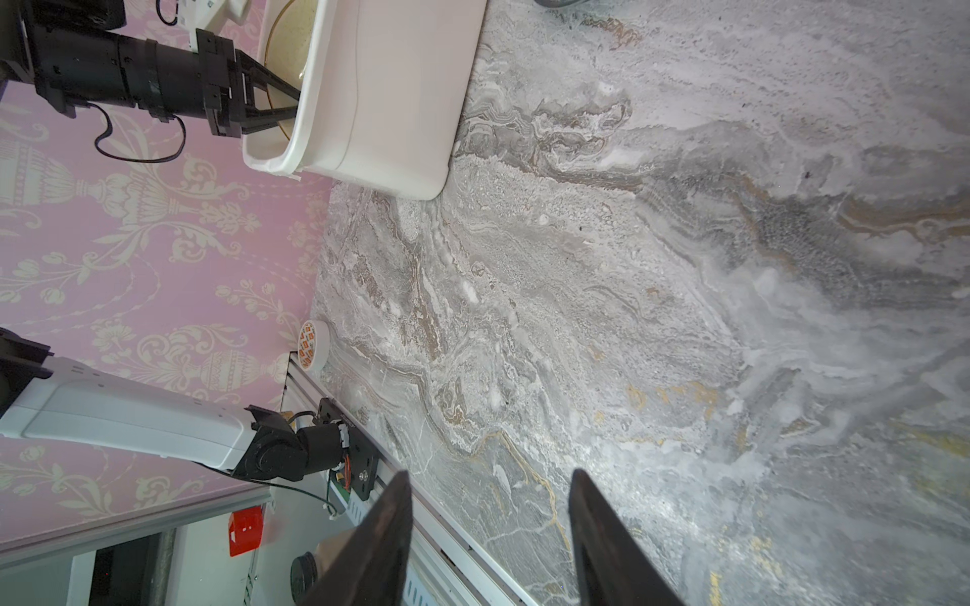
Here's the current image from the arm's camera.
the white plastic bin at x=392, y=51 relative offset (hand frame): 0.096 m to the left; 0.141 m up; 0.340 m forward
